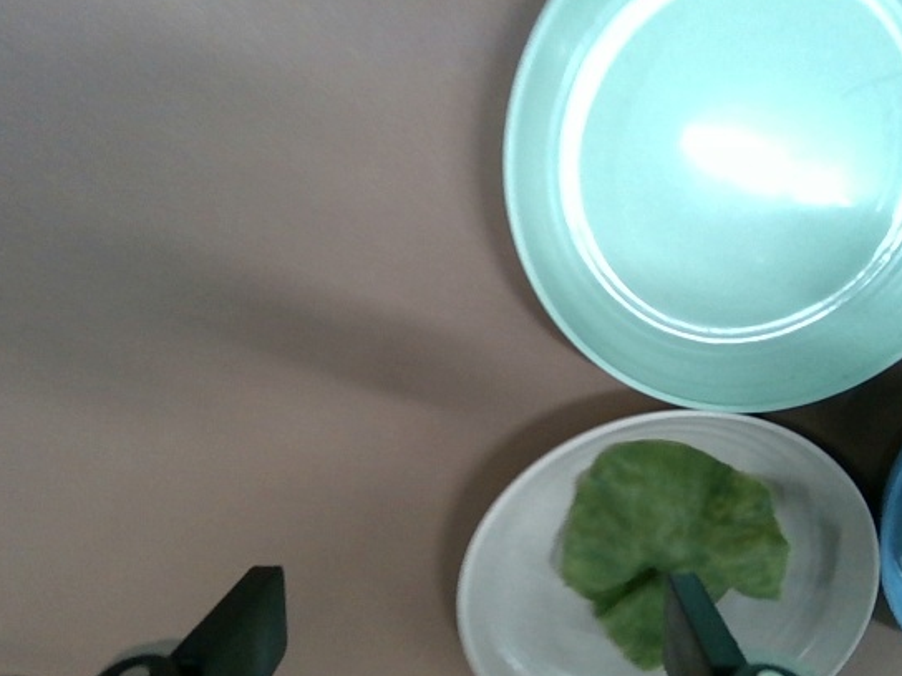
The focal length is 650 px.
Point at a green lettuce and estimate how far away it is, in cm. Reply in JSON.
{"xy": [660, 509], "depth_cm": 28.4}
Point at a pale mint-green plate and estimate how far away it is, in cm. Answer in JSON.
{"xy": [770, 154], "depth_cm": 25.4}
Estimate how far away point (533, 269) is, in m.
0.242
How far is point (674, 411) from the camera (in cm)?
27.6
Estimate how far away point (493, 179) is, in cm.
25.8
